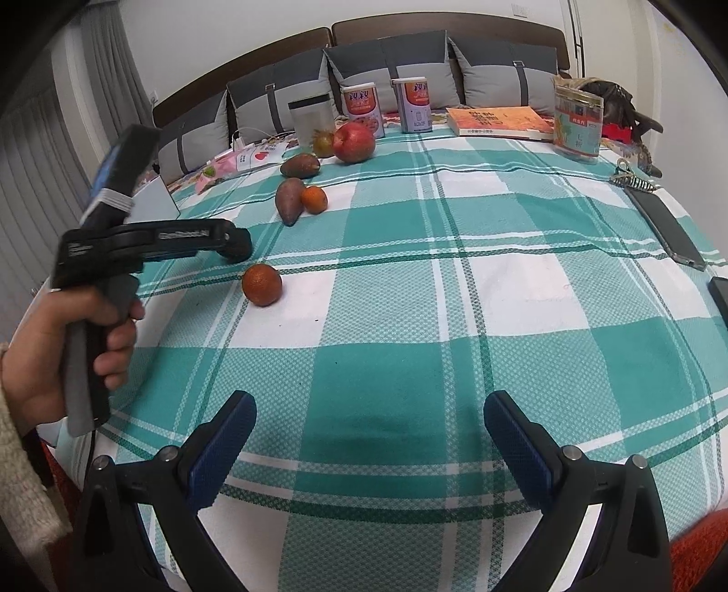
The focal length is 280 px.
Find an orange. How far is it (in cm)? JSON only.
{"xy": [261, 280], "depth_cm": 19.1}
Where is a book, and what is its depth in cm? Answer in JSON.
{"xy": [501, 122], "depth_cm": 40.3}
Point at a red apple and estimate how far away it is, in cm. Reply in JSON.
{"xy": [352, 138], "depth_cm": 34.9}
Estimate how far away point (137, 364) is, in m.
0.195
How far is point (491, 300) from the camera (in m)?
0.170
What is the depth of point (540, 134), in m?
0.371
